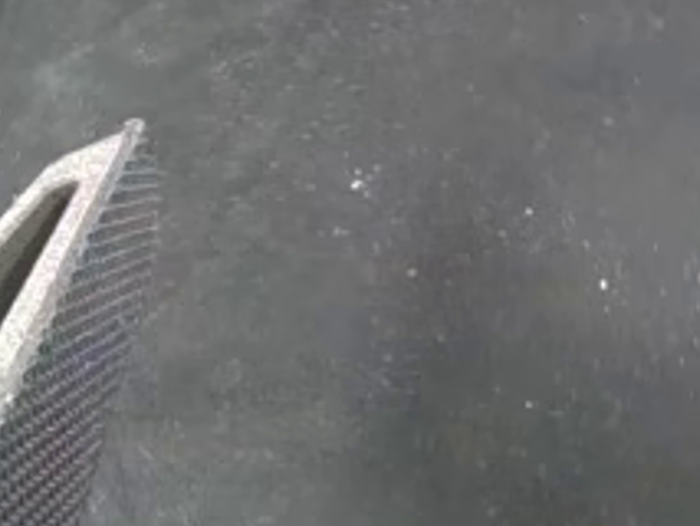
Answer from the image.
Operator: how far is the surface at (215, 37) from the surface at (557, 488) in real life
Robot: approx. 11.3 centimeters
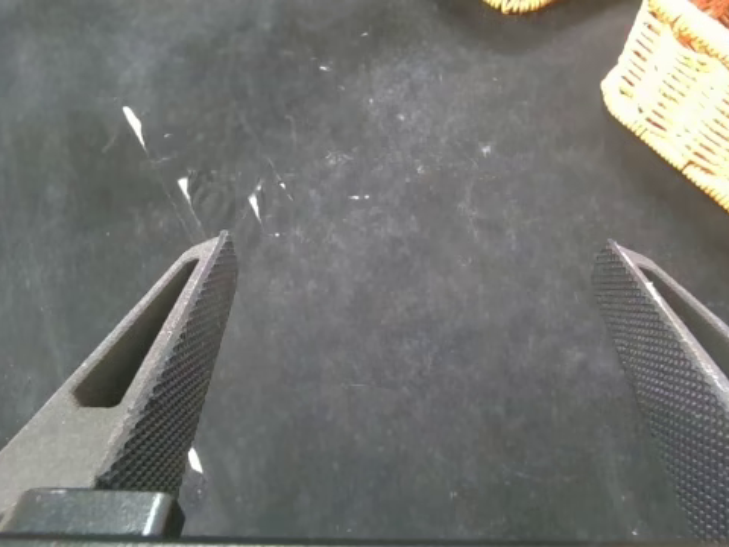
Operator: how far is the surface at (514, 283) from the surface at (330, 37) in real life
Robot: approx. 20.6 centimeters
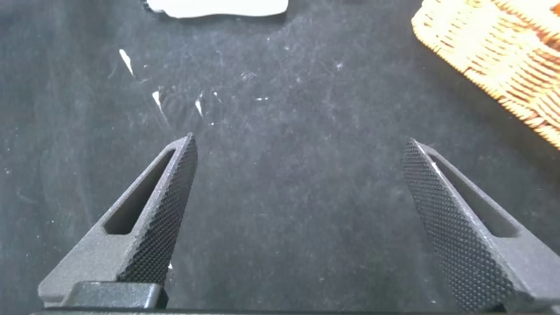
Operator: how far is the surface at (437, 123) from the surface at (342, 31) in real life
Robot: approx. 12.1 centimeters
